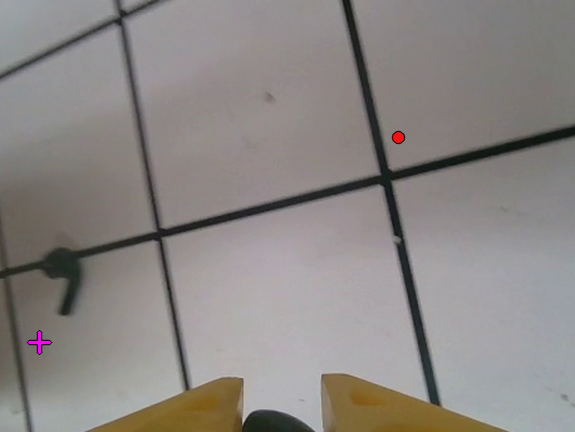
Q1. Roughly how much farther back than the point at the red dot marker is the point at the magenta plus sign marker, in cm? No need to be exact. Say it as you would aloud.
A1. Seven centimetres.

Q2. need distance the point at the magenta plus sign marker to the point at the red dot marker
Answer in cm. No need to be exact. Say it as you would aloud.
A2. Twenty centimetres.

